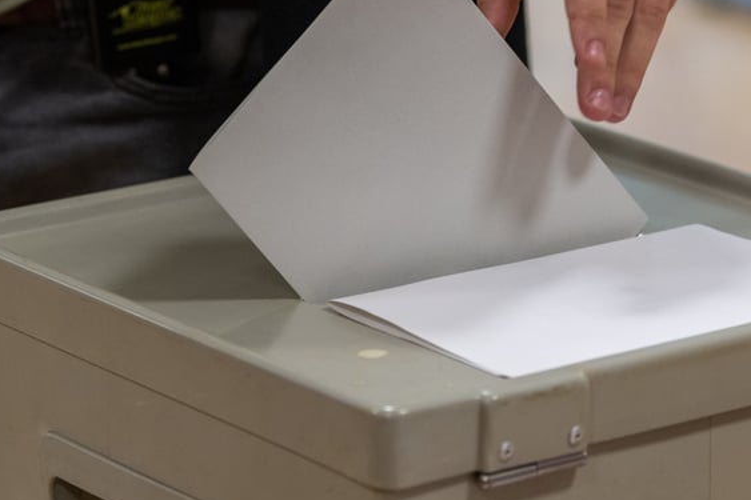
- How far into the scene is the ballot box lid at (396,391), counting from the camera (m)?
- It's roughly 1.217 metres from the lens.
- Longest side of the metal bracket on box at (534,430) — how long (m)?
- Looks like 0.055 metres.
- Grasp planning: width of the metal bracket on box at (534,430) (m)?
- That'd be about 0.039 metres.
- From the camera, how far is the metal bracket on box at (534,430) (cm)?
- It's roughly 121.4 centimetres from the lens.
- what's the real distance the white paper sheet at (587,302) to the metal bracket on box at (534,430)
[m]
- Straight line: 0.118 metres.
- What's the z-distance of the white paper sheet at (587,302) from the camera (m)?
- Approximately 1.321 metres.
